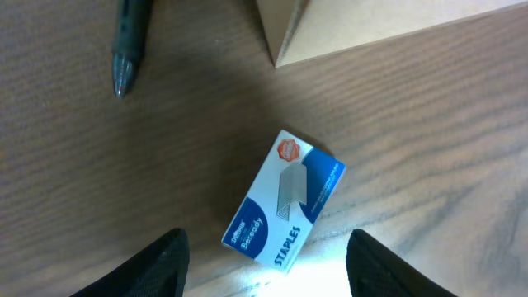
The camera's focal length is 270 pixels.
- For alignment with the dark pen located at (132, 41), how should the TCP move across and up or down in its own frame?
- Move 5.4 cm to the left and 6.4 cm up.
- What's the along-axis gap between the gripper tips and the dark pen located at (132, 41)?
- Estimated 4.6 cm.
